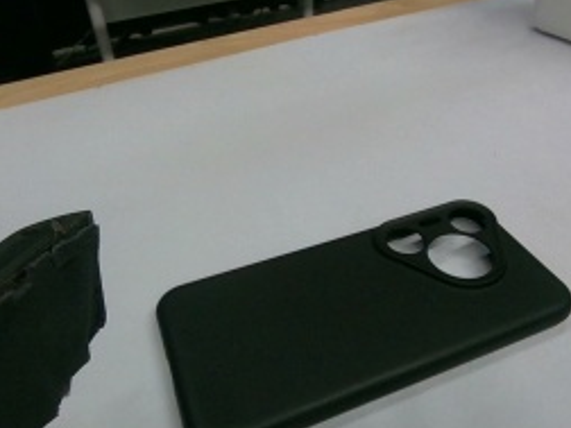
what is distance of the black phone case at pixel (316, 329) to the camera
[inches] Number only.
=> 7.6
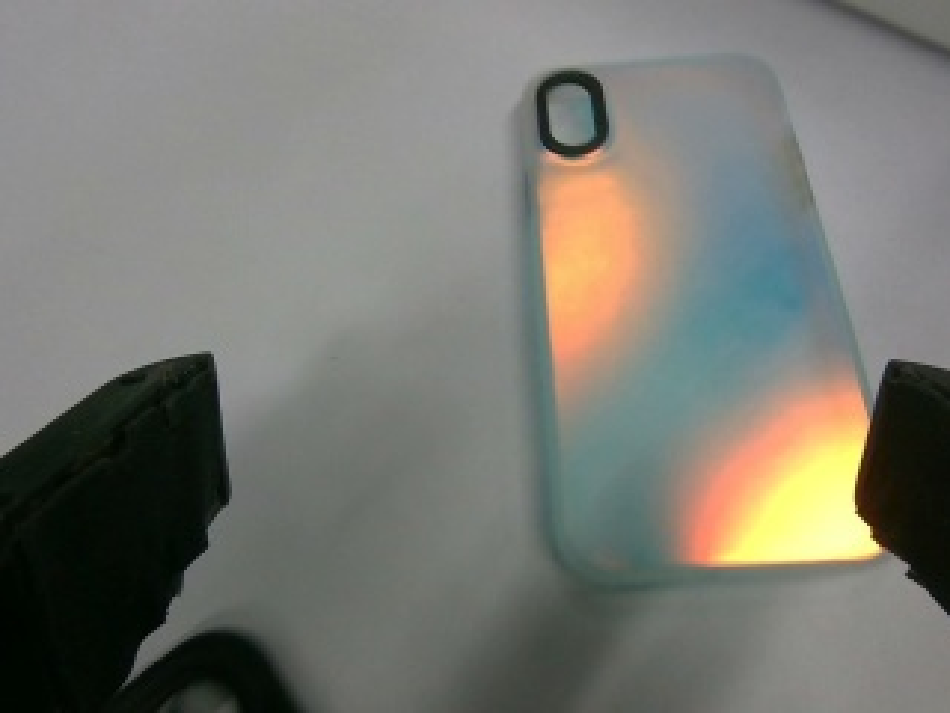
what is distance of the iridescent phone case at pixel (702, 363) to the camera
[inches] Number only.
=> 6.5
